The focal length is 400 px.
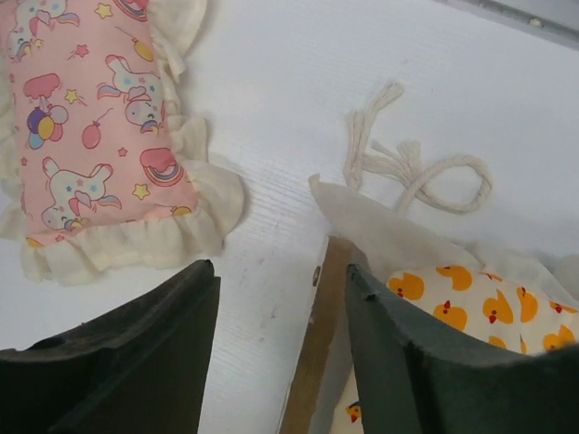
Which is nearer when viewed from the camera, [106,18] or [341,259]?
[341,259]

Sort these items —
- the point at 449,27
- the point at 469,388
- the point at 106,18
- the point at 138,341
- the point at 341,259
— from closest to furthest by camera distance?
the point at 469,388 < the point at 138,341 < the point at 341,259 < the point at 106,18 < the point at 449,27

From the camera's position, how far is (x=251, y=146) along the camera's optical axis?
0.330 metres

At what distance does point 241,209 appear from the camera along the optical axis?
31.3cm

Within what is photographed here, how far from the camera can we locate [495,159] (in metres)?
0.313

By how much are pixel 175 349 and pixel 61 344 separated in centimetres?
3.2

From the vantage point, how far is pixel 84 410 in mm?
58

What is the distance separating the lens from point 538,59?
0.313m

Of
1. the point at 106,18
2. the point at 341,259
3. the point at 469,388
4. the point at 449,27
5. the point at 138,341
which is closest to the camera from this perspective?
the point at 469,388

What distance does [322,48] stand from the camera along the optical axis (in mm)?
328

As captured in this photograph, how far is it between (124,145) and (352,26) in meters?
0.202

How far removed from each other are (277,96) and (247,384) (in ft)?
0.774

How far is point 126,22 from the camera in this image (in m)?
0.285

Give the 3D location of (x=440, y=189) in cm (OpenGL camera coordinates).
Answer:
(11.9, 2.2, -31.6)

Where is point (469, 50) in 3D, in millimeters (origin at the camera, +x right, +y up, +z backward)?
(143, 132, -318)

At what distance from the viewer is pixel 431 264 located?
18.8 centimetres

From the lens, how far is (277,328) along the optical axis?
32.5cm

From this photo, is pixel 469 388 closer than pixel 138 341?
Yes

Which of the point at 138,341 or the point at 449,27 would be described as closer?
the point at 138,341

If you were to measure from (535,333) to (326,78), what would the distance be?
0.773ft

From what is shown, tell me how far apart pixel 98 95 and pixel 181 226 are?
105 millimetres

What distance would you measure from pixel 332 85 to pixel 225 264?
170 mm

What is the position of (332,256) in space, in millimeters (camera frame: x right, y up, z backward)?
(20, -18, -187)
